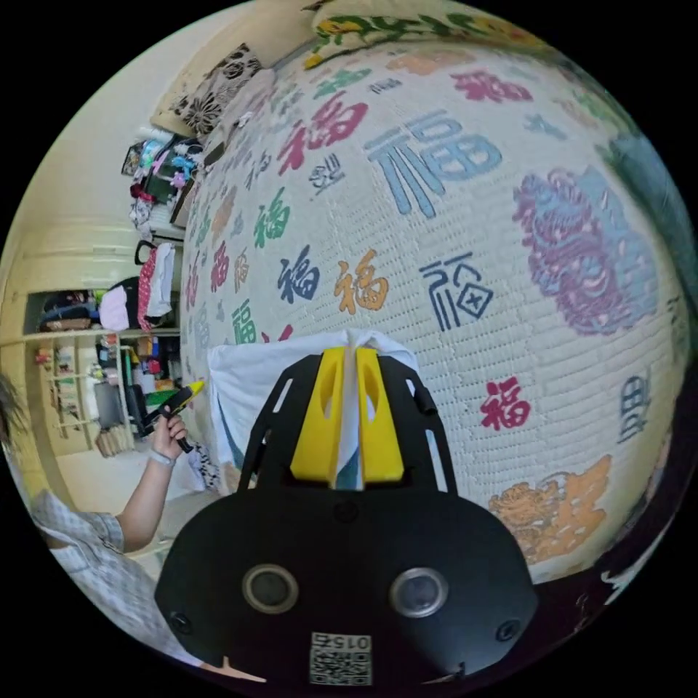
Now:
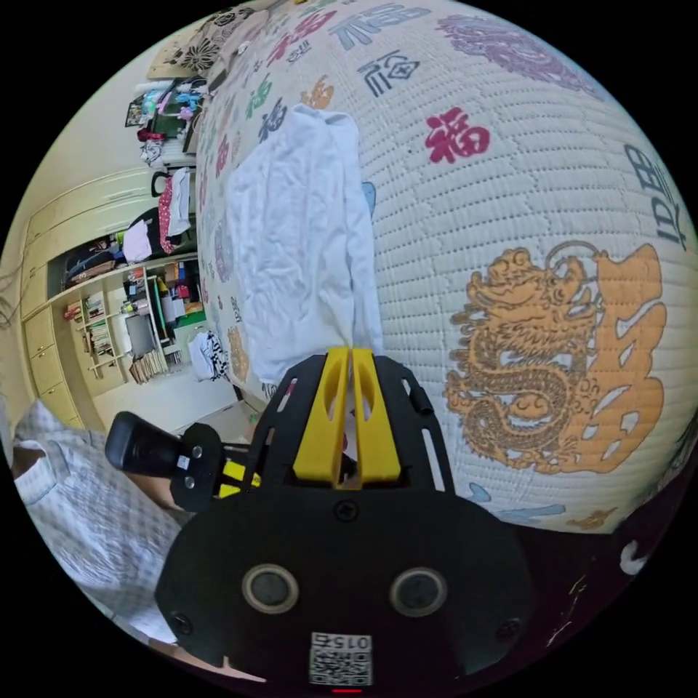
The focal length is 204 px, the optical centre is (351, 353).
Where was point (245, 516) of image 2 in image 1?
on the gripper
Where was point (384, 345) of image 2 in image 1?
hidden
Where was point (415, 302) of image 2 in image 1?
hidden
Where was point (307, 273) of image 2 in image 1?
hidden
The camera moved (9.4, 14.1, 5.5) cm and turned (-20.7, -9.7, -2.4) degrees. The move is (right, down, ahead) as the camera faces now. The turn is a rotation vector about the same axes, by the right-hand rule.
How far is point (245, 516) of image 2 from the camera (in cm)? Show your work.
In image 1: it moves with the camera, so can't triangulate
Estimated depth ≈ 4.0 cm
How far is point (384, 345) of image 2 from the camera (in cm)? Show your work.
In image 1: hidden, so can't triangulate
Estimated depth ≈ 16.4 cm
